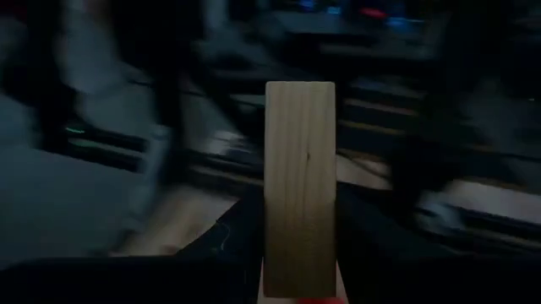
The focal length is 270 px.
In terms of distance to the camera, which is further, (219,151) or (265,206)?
(219,151)

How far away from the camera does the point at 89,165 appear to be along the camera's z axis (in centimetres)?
47.6

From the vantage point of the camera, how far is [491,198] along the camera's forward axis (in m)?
0.486

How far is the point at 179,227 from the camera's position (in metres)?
0.350

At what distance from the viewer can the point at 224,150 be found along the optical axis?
500 mm

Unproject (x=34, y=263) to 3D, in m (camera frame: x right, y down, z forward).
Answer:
(-0.031, 0.014, 0.035)

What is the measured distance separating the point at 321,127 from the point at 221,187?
1.240 feet

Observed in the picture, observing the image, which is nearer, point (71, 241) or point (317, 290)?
point (317, 290)

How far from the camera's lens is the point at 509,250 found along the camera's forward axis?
39.5 cm

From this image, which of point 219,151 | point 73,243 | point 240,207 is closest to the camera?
point 240,207

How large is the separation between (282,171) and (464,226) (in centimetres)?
46.0

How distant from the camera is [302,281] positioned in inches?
3.57

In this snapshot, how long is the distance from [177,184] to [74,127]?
233mm

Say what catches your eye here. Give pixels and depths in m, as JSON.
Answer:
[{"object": "pale wooden bar", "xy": [301, 182], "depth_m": 0.095}]

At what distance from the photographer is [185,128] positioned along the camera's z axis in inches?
16.32

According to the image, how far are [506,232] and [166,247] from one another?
0.499 m

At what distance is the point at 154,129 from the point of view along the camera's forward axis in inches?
15.37

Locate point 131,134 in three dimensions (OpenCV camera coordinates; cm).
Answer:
(-26.4, -3.5, 51.7)
